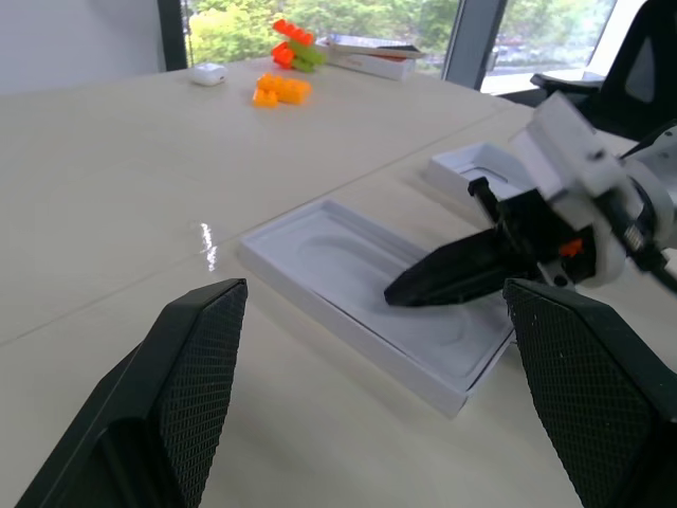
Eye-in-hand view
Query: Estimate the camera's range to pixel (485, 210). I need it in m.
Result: 0.259 m
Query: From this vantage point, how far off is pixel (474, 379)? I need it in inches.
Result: 9.0 in
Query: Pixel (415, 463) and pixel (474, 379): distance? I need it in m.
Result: 0.060 m
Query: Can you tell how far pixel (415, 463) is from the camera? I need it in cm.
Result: 19.1 cm
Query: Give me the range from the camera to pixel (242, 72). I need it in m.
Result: 0.634 m
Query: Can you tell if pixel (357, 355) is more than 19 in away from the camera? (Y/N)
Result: N
